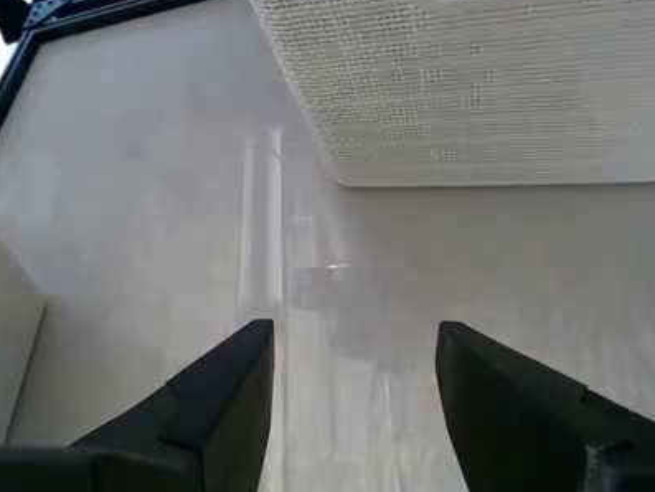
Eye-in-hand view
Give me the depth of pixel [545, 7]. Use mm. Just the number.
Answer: 281
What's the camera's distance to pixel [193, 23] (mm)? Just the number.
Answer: 692
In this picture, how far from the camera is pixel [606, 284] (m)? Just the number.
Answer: 0.362
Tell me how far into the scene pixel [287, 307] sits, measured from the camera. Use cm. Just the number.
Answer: 40.9
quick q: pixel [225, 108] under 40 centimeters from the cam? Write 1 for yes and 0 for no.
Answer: 0
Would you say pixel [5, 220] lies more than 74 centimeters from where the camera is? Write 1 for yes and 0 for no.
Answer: 0
